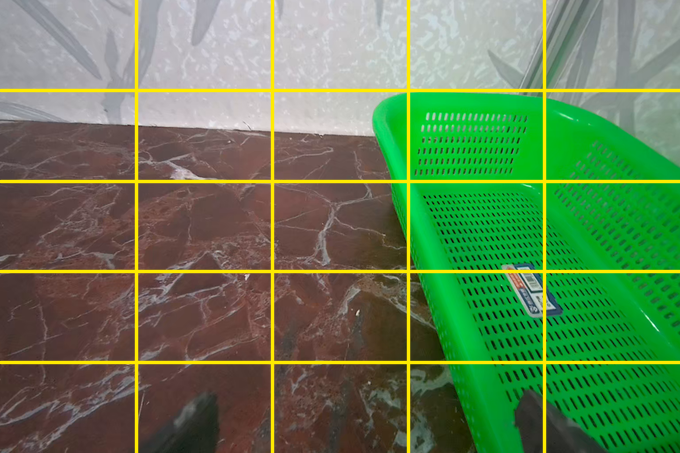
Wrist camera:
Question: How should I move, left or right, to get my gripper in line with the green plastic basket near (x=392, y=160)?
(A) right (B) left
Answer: (A) right

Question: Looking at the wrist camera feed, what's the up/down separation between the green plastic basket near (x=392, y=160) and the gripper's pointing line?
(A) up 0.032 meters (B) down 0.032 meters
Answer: (A) up 0.032 meters

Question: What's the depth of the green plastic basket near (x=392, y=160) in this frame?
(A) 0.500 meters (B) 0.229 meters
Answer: (B) 0.229 meters

